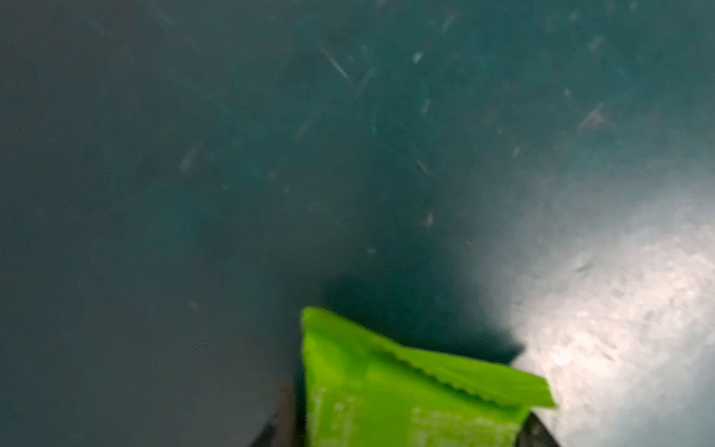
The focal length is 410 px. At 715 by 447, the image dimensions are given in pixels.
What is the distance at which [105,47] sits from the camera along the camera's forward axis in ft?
0.293

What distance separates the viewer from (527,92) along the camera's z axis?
0.079m

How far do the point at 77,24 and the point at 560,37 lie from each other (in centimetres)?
9.9

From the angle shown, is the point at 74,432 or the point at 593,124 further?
the point at 74,432

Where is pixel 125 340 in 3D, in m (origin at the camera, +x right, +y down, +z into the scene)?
(-0.051, 0.024, 0.100)

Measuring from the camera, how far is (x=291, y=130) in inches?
3.43

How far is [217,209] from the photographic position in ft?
0.303

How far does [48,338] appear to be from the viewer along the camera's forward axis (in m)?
0.103

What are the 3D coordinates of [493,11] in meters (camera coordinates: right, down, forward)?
(0.028, -0.040, 0.078)

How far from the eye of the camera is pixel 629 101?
77mm

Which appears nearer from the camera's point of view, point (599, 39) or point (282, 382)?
point (599, 39)

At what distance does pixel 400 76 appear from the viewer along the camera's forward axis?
0.270 ft

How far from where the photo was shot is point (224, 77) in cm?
8.7

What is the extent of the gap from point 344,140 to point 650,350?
80 millimetres

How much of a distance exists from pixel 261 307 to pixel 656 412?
0.301ft

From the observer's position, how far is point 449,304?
0.293 feet

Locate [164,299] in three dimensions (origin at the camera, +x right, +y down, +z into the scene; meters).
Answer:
(-0.042, 0.015, 0.098)

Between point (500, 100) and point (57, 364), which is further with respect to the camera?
point (57, 364)

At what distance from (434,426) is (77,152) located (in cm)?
9.0

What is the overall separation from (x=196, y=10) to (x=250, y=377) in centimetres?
7.5

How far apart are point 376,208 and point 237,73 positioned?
39 mm
